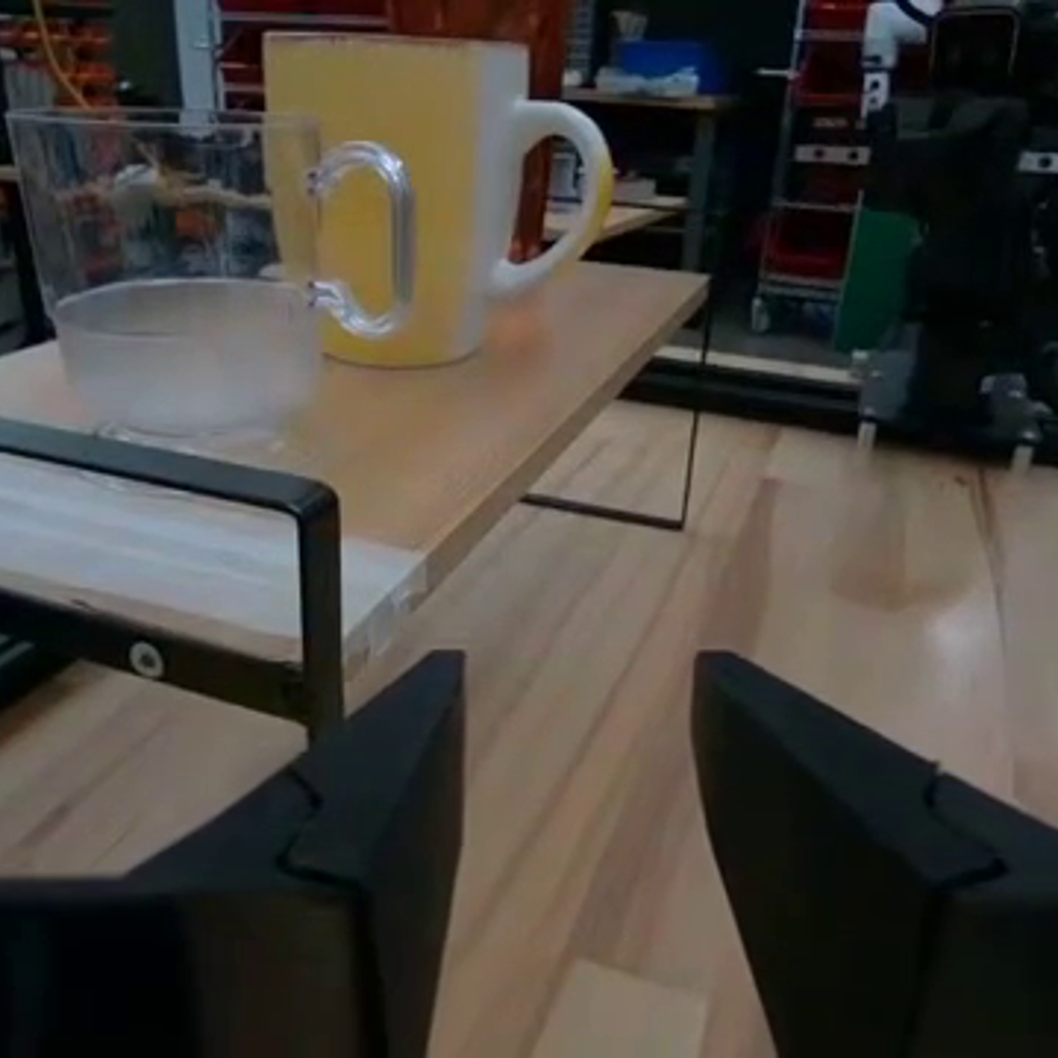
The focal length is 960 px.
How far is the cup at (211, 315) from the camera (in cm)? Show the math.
True size ~ 7.9 cm
Opposite edges: (211, 113), (211, 439)
Size in the image = 439 - 113 = 326 px
Depth = focal length * true size / size in the image = 960 * 7.9 / 326 = 23.3 cm
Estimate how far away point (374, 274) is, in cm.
31.1
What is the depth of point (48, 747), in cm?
35.0
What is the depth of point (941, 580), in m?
0.521
